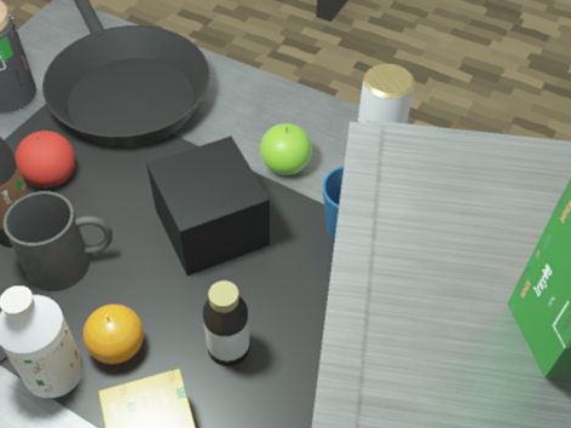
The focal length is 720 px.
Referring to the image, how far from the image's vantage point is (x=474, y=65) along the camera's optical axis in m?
2.27

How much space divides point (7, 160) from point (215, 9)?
1735 mm

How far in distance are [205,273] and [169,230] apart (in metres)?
0.07

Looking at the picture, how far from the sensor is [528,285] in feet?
0.99

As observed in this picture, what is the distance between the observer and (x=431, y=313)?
1.053 feet

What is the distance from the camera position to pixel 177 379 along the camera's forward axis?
2.416ft

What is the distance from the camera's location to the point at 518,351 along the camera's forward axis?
1.017 ft

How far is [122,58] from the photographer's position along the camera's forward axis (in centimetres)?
113.4

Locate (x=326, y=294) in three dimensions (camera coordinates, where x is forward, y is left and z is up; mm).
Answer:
(876, -49, -98)

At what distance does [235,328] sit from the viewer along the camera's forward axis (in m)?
0.75

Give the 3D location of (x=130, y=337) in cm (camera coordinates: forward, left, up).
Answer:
(77.9, 16.9, -13.5)

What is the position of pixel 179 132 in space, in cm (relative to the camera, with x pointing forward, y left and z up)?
(104.6, 15.3, 11.8)

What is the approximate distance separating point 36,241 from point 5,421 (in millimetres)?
228

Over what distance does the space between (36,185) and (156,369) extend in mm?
312

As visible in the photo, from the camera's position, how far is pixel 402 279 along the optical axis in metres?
0.33

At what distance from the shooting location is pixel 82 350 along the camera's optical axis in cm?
82.3
